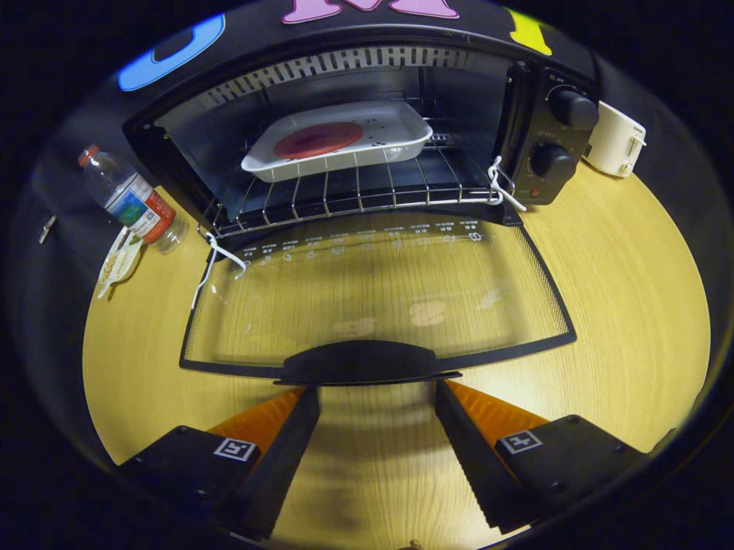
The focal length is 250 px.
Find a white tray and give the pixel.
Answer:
(384, 126)

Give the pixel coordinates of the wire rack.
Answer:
(354, 191)

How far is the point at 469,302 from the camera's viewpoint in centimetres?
17.5

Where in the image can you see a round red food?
(317, 140)

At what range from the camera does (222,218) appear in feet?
0.66

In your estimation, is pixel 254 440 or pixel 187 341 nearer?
pixel 254 440

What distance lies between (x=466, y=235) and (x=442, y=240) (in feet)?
0.07

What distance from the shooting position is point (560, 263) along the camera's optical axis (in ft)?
0.59

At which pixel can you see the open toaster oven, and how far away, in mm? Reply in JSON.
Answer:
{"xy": [537, 144], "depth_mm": 126}

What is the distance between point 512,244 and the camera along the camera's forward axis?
19.3 cm

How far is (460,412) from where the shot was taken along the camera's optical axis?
0.316 feet

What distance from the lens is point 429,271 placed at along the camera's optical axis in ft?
0.62

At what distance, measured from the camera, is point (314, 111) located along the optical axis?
9.00 inches

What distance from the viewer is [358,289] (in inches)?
7.53

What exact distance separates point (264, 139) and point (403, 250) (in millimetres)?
197

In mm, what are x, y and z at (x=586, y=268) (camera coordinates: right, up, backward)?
(211, 10, -172)

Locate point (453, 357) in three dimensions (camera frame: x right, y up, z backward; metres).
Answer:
(0.058, -0.064, -0.154)

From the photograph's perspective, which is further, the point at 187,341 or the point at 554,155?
the point at 187,341

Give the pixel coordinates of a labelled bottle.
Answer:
[128, 199]

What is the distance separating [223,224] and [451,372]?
0.767ft

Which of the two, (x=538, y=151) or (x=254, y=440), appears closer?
(x=254, y=440)

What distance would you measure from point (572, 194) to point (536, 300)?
0.628ft

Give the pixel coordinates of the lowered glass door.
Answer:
[377, 293]
